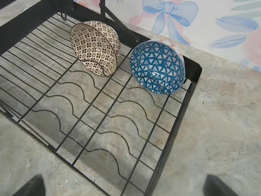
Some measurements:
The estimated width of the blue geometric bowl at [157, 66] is eleven centimetres.
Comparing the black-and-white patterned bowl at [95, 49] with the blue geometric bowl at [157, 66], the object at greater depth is the black-and-white patterned bowl.
